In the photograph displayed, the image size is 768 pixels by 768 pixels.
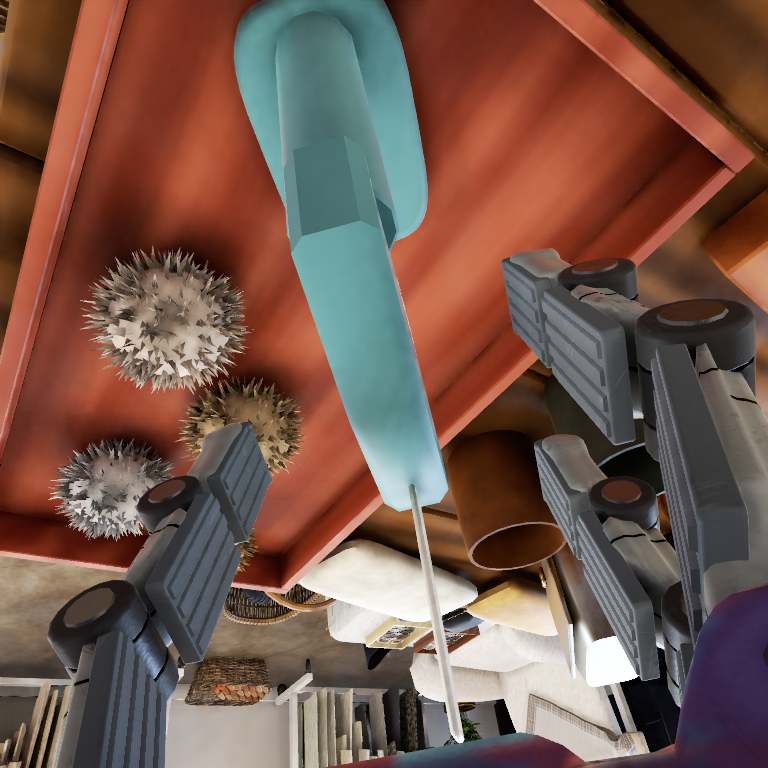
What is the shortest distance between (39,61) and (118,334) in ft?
0.39

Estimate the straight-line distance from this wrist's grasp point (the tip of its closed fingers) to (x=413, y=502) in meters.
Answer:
0.04

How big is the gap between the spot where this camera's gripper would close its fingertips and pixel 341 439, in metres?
0.29

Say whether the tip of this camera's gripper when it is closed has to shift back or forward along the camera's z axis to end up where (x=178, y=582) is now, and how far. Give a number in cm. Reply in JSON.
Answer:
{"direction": "back", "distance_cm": 4.1}

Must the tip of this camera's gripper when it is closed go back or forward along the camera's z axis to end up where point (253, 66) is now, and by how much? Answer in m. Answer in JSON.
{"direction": "forward", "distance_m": 0.077}

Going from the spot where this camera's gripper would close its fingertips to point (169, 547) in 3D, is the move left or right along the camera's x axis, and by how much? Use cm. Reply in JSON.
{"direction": "left", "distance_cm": 4.4}

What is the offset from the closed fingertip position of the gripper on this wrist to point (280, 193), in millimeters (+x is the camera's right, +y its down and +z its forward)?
(-50, -106, 120)

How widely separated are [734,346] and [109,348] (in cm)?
28.7

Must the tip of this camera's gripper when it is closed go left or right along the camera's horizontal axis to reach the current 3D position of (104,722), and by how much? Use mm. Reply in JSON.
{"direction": "left", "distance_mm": 39}

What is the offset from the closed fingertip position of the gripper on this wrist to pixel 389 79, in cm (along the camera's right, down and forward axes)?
(0.0, -14.2, 8.7)

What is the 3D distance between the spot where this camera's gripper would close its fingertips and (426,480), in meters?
0.04

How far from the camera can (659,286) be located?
371 mm

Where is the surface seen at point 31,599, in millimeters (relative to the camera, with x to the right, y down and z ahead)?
(-1792, 1096, 2886)

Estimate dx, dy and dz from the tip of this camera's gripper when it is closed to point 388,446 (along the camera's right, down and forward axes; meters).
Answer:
(-0.001, 0.001, 0.019)

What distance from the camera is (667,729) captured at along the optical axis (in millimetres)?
3295

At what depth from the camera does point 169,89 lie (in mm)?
242

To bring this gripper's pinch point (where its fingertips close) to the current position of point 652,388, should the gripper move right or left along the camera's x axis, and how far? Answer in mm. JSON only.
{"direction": "right", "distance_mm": 36}

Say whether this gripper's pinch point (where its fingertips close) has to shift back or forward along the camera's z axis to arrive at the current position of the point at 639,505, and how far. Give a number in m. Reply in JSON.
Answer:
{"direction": "back", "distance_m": 0.019}

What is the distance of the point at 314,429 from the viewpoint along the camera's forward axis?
42.1cm

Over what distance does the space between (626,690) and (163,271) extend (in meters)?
4.19
